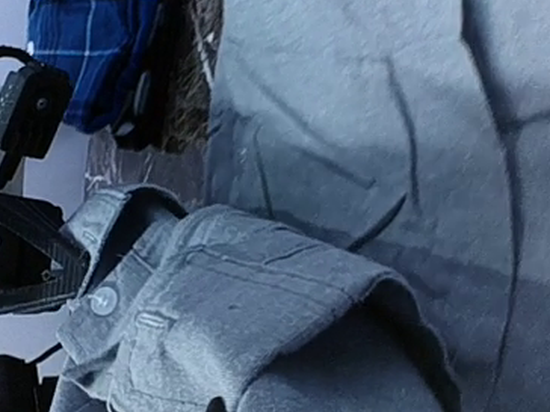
* **sensor-to-point at x=188, y=97 distance:** 34.6cm
* **spatial distance the point at x=2, y=116 to the point at x=188, y=97:** 13.3cm
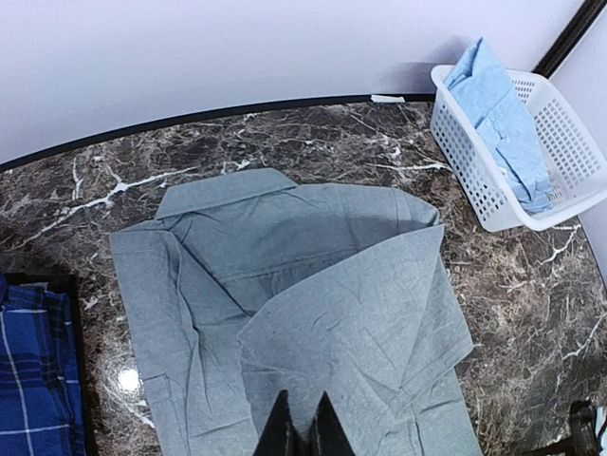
* **sensor-to-point at x=442, y=146 distance:** 44.9cm
* **spatial distance the point at x=93, y=415 to the point at x=442, y=146:** 57.6cm
